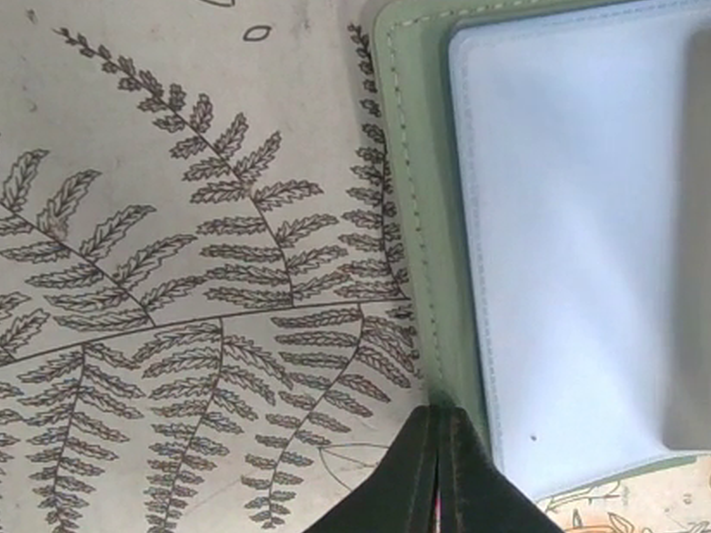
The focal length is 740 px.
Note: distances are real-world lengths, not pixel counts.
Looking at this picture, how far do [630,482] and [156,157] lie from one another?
12.0cm

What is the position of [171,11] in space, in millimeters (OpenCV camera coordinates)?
(-27, -38, 120)

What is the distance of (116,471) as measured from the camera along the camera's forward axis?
0.15 m

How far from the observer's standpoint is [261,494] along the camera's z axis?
0.498 ft

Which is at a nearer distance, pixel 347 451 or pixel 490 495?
pixel 490 495

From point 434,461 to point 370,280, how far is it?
40 mm

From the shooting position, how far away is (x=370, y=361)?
0.470ft

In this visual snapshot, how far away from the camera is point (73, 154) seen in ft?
0.41

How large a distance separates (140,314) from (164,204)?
2.1 cm

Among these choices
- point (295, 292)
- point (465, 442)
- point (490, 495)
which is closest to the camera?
point (490, 495)

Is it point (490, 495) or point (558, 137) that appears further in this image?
point (558, 137)

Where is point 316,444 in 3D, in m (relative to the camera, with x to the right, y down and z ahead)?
(-0.007, 0.036, 0.149)

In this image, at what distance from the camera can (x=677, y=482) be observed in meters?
0.16

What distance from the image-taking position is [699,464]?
0.16m

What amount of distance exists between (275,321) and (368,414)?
2.7 centimetres

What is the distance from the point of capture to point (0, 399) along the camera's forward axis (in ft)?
0.46

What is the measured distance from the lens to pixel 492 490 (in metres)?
0.10
